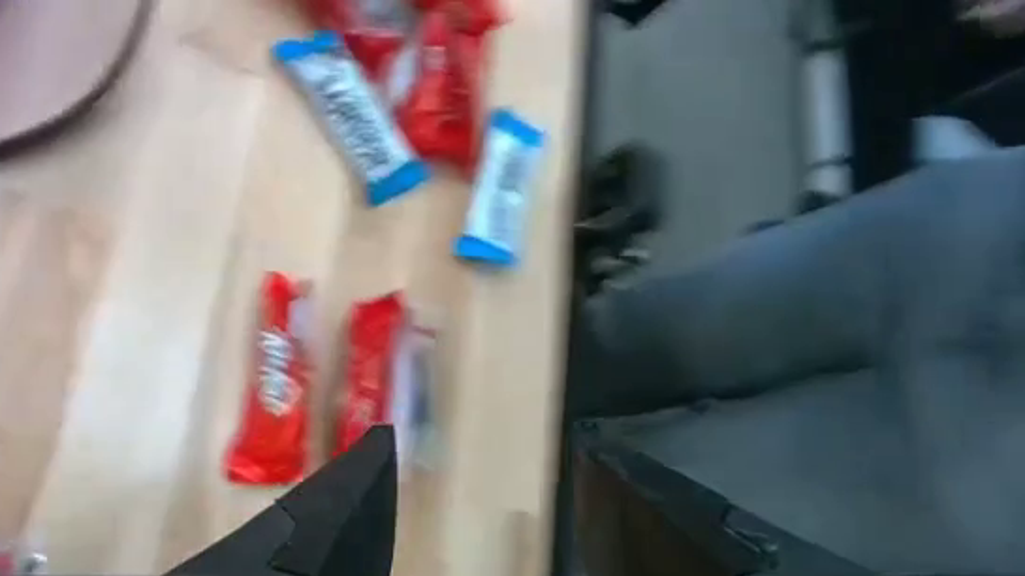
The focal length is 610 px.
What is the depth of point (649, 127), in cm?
174.3
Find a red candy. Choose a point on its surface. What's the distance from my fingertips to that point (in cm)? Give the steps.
Where the fingertips would meet: at (484, 451), depth ~ 11.0 cm
Red candy: at (266, 458), depth ~ 25.0 cm
Ahead = object depth - fingertip depth = 25.0 - 11.0 = 14.0 cm
Right of the fingertips ~ -7.7 cm
Down from the fingertips ~ 2.8 cm
Total distance = sqrt(ahead**2 + right**2 + down**2) = sqrt(14.0**2 + (-7.7)**2 + 2.8**2) = 16.2 cm
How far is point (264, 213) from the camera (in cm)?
27.7
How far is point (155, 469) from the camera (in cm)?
23.7
